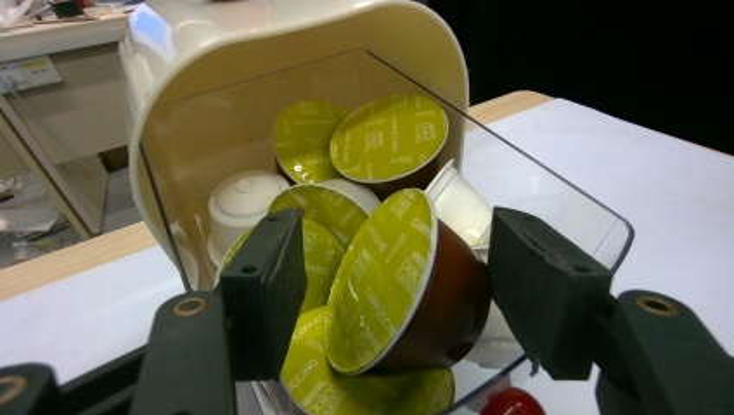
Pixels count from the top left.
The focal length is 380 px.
Input: Which is closer: the point at (561, 301), the point at (682, 173)?
Output: The point at (561, 301)
Input: i need the depth for the white capsule at (243, 203)
Give it in mm.
Output: 162mm
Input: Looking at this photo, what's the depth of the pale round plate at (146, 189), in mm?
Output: Not in this picture
Input: Can the camera see the green lid right now?
Output: Yes
